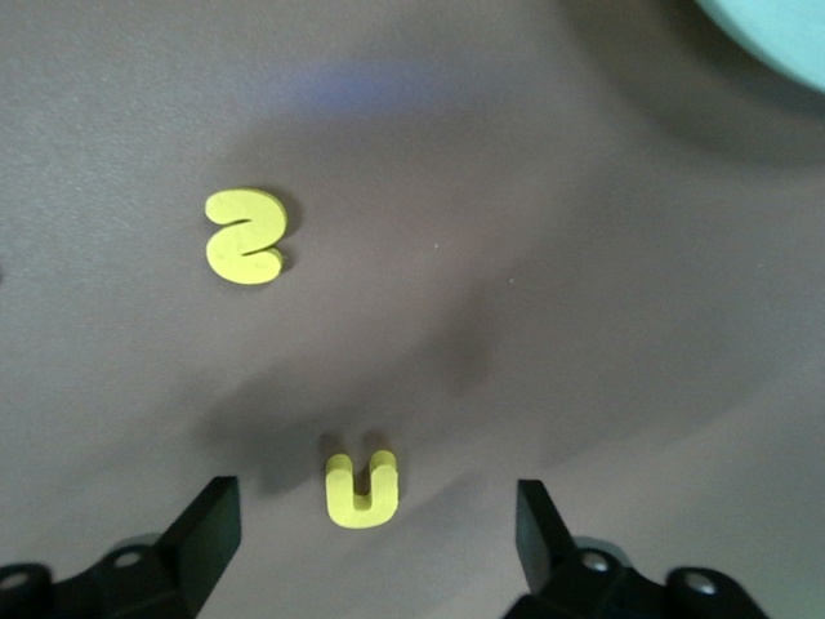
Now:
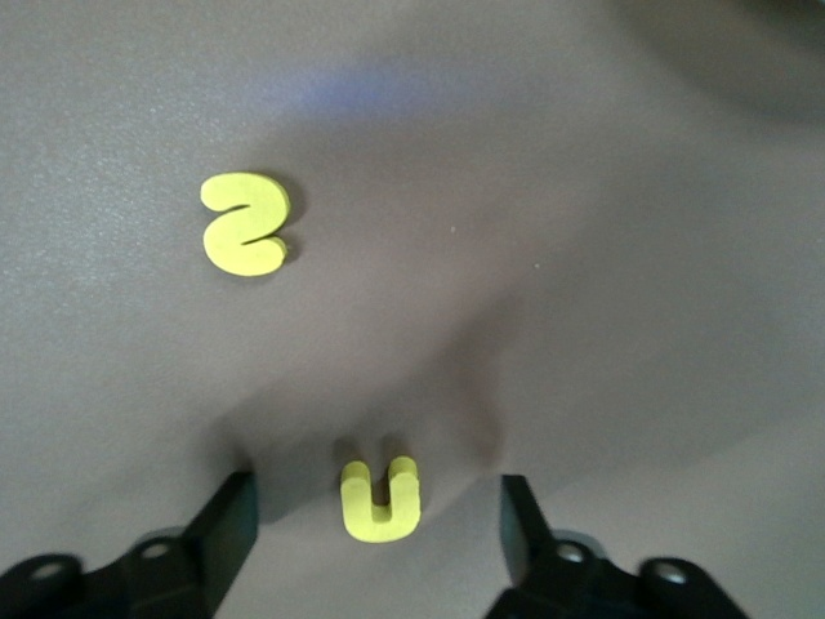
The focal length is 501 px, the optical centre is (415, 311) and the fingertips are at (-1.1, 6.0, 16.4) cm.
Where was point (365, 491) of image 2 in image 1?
[347, 481]
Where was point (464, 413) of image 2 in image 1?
[442, 410]
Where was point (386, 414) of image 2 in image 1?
[368, 411]
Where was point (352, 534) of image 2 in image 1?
[334, 520]
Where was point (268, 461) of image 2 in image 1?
[257, 452]
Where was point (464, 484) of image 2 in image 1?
[439, 474]
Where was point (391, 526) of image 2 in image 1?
[370, 514]
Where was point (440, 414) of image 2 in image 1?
[419, 411]
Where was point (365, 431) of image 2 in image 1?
[349, 426]
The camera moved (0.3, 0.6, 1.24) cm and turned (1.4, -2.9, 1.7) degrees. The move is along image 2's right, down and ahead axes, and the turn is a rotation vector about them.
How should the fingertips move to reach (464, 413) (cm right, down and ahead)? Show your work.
Match in image 1: (442, 410)
Lens distortion: small, but the point shifts too little to triangulate reliably
Depth by eye ≈ 14.9 cm
Right of the camera = (x − centre x) × depth / focal length = (464 − 415) × 14.9 / 501 = 1.5 cm
Down from the camera = (y − centre y) × depth / focal length = (413 − 311) × 14.9 / 501 = 3.0 cm
Offset = (right, down, depth) − fingertips = (1.5, 3.0, 14.9) − (-1.1, 6.0, 16.4) = (2.6, -3.0, -1.5) cm
Would the fingertips close on that exact spot? no
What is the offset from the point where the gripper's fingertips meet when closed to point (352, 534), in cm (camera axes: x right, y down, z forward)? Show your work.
Match in image 1: (334, 520)
Lens distortion: small
Corrected for the turn = (334, 520) rotated by (-1.4, 2.9, -1.7) degrees = (366, 535)
Disparity in x = 366 − 352 = 14 px
Pixels from centre = 366 − 415 = -49 px
Depth = (focal length × move right − pixels from centre × move ahead) / disparity = (501 × 0.3 − (-49) × 1.24) / 14 = (150.3 − (-60.76)) / 14 = 211.06 / 14 = 15.1 cm
Right of the camera = (x − centre x) × depth / focal length = (352 − 415) × 15.1 / 501 = -1.9 cm
Down from the camera = (y − centre y) × depth / focal length = (534 − 311) × 15.1 / 501 = 6.7 cm
Offset = (right, down, depth) − fingertips = (-1.9, 6.7, 15.1) − (-1.1, 6.0, 16.4) = (-0.8, 0.7, -1.3) cm
Would the fingertips close on that exact spot? yes
